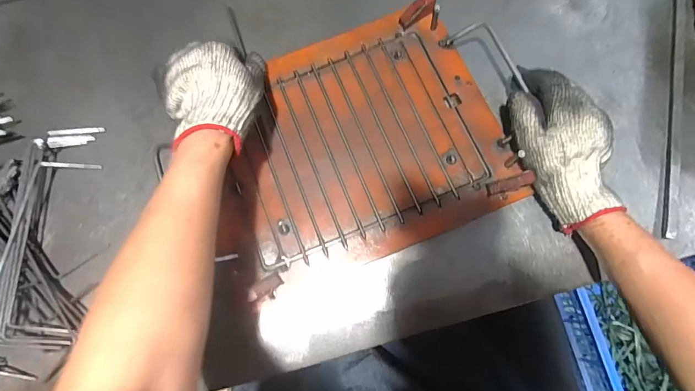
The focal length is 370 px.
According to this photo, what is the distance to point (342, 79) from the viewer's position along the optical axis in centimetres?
40.4

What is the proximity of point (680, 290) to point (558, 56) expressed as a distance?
26.8cm

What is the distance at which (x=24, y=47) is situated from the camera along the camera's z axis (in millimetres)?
460

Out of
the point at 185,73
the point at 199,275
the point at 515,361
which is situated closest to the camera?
the point at 199,275

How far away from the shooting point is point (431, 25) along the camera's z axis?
404mm

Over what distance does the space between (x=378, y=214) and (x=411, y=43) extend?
0.198 metres

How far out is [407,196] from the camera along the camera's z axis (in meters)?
0.369

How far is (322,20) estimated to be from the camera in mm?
460

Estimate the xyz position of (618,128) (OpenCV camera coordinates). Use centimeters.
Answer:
(28.9, -7.1, 38.3)

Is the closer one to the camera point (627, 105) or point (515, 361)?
point (627, 105)

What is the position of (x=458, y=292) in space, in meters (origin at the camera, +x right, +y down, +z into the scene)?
(0.110, 0.096, 0.364)

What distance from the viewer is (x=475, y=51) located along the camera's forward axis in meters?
0.419

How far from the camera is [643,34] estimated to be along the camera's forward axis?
40.7 centimetres

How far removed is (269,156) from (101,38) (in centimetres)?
26.5

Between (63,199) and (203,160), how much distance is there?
0.226m

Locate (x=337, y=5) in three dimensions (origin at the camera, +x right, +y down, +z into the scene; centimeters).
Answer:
(-1.3, -24.4, 46.7)

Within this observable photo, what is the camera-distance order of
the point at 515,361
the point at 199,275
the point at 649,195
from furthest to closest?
the point at 515,361 > the point at 649,195 > the point at 199,275

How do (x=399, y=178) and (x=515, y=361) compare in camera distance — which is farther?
(x=515, y=361)

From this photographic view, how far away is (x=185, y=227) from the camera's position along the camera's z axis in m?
0.258

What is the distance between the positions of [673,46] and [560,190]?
0.811ft

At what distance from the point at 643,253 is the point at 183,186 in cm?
35.7

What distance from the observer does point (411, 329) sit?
0.360m

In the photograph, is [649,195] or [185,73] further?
[649,195]
